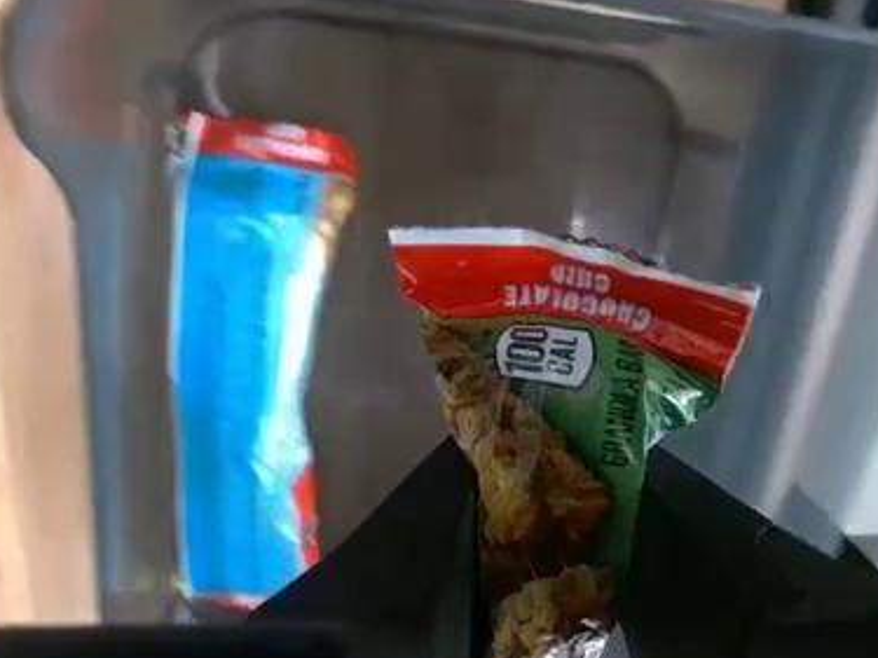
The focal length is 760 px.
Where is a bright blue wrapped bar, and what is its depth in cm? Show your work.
Position in the image: (239, 375)
Edges: (223, 597), (269, 122)
Span in pixels = √((269 - 223)² + (597 - 122)²) = 477 px
Actual span ≈ 11.6 cm
Distance = focal length · actual span / span in pixels = 760 · 11.6 / 477 = 18.5 cm
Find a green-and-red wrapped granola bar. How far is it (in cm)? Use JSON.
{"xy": [549, 443], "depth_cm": 8.2}
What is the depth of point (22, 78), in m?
0.154
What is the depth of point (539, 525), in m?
0.082
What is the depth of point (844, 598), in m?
0.060
